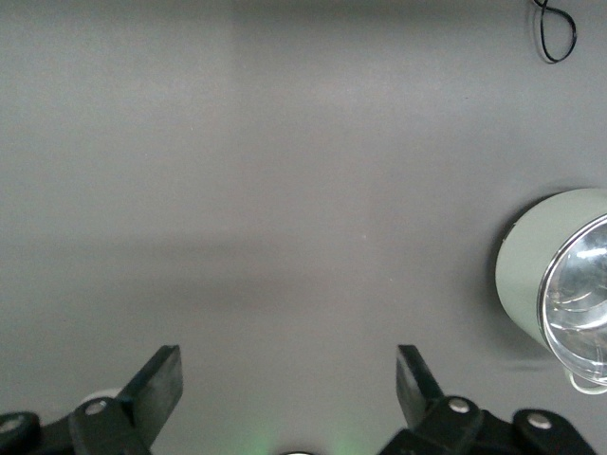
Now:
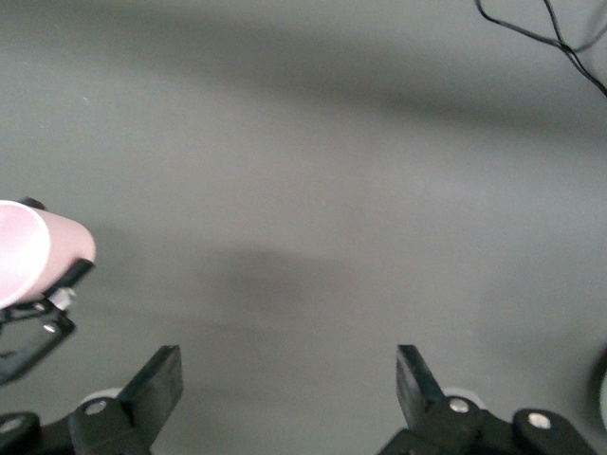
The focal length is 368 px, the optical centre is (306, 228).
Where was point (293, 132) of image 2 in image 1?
[145, 57]
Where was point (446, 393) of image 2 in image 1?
[353, 301]
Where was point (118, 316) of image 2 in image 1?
[19, 277]
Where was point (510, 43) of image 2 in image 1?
out of view
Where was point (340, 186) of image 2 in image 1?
[205, 107]
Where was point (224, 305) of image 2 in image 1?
[119, 249]
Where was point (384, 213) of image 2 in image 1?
[254, 128]
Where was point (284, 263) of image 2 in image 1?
[166, 196]
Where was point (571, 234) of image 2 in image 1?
[446, 119]
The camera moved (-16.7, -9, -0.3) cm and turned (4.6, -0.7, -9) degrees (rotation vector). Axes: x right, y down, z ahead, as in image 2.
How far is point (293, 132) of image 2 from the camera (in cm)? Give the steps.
In image 1: (145, 57)
Lens distortion: small
Corrected for the turn = (145, 57) rotated by (-4.6, 0.7, 9) degrees = (181, 71)
Shift in x = 181 - 293 = -112 px
Pixels from centre = 181 - 306 = -125 px
Depth = (focal length * move right - pixels from centre * move ahead) / shift = (368 * (-16.7) - (-125) * (-0.3)) / (-112) = (-6145.6 - 37.5) / (-112) = -6183.1 / (-112) = 55.2 cm
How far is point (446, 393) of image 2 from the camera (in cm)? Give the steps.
In image 1: (353, 301)
Lens distortion: small
Corrected for the turn = (353, 301) rotated by (-4.6, 0.7, 9) degrees = (344, 339)
Shift in x = 344 - 446 = -102 px
Pixels from centre = 344 - 306 = 38 px
Depth = (focal length * move right - pixels from centre * move ahead) / shift = (368 * (-16.7) - 38 * (-0.3)) / (-102) = (-6145.6 - (-11.4)) / (-102) = -6134.2 / (-102) = 60.1 cm
